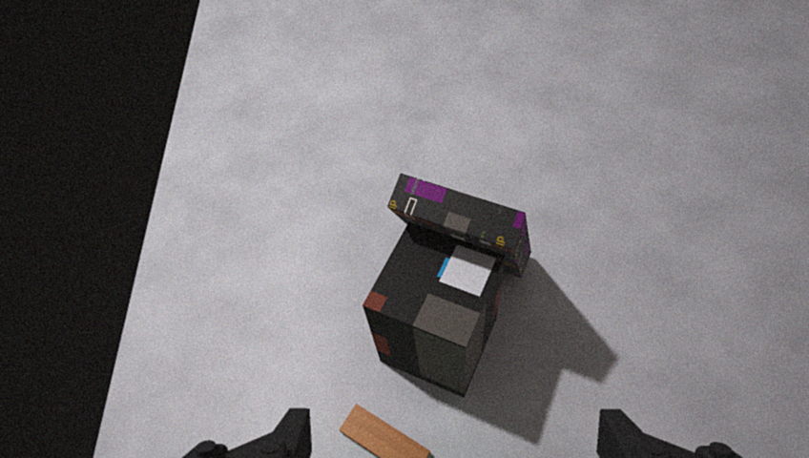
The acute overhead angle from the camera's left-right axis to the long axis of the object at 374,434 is 32°.
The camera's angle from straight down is 34°.
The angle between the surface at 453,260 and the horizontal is 0°.
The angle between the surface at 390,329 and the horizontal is 90°.
